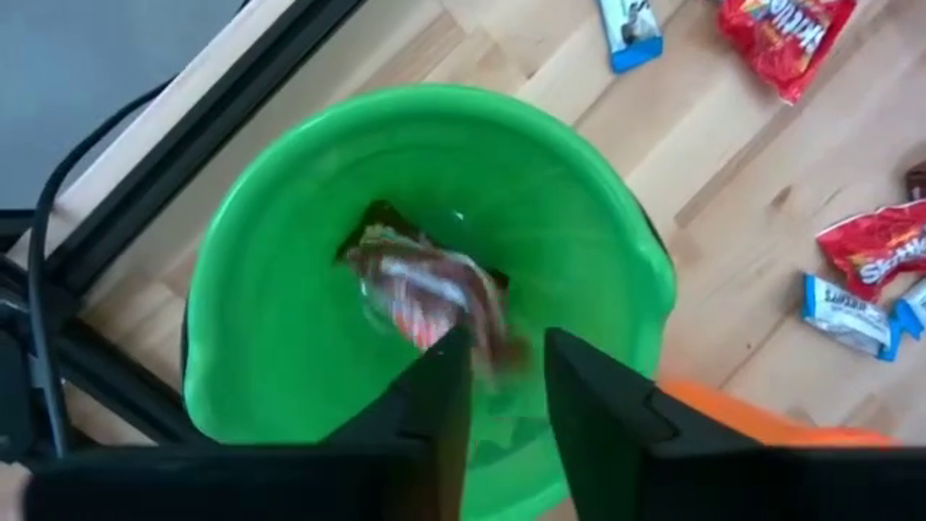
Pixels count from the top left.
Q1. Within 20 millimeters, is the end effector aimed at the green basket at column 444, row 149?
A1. No

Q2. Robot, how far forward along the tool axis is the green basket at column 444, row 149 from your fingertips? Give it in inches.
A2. 4.1

